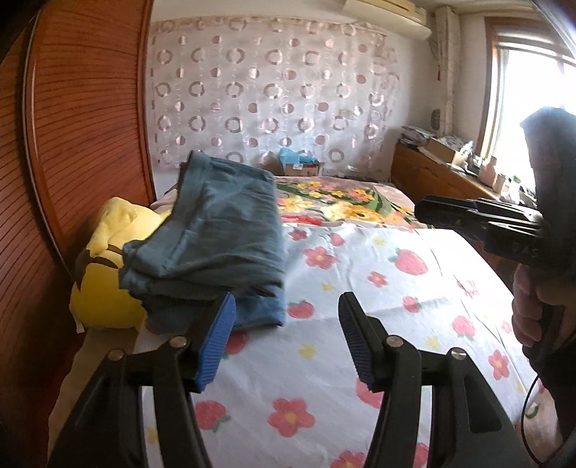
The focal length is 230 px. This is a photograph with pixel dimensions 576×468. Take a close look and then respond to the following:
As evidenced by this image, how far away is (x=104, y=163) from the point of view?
24.15 inches

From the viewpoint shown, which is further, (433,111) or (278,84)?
(433,111)

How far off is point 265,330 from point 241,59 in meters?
1.991

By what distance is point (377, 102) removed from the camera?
5.731 feet

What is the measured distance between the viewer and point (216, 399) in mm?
171

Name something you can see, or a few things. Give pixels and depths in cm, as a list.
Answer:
- yellow plush [105,281]: 35.3 cm

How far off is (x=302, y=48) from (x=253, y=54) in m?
0.408

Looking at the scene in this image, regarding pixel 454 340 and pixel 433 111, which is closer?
pixel 454 340

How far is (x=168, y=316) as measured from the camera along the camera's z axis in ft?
0.617

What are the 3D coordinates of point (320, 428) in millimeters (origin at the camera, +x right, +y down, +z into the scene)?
(30, 182, 153)

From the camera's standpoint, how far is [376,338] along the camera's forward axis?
0.252 ft

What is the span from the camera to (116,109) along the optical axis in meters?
0.617

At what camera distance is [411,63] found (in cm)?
152.4

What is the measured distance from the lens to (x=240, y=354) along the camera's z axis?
21.9cm

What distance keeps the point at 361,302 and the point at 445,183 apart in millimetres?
1685

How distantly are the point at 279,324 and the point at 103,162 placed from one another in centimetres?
84.7

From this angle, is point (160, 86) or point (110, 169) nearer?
point (110, 169)

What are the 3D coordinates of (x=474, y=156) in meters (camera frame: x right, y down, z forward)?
(1.584, -0.669, 1.368)
